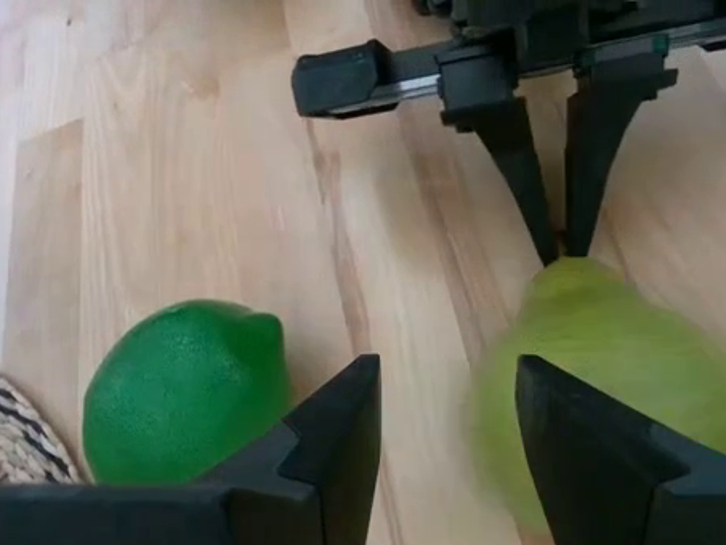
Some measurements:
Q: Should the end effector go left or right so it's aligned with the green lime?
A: left
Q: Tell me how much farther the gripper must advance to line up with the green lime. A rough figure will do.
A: 0.05m
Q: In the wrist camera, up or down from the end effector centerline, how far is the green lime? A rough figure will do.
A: 0.03m down
